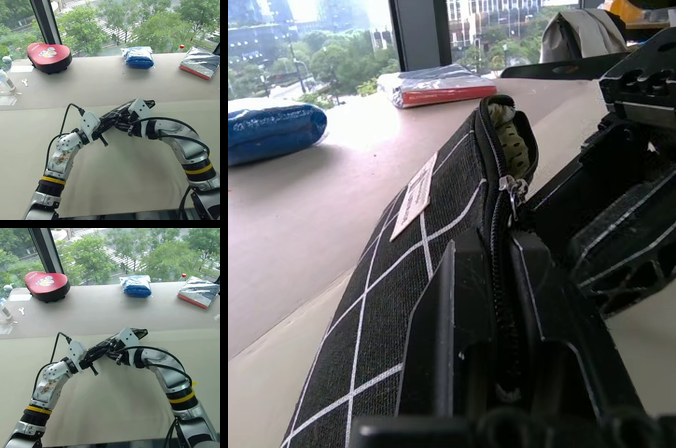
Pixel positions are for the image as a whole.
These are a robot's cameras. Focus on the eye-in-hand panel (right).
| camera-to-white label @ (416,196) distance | 16.8 cm |
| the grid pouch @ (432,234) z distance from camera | 13.2 cm |
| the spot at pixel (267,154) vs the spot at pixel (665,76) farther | the spot at pixel (267,154) |
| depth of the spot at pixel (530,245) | 8.9 cm |
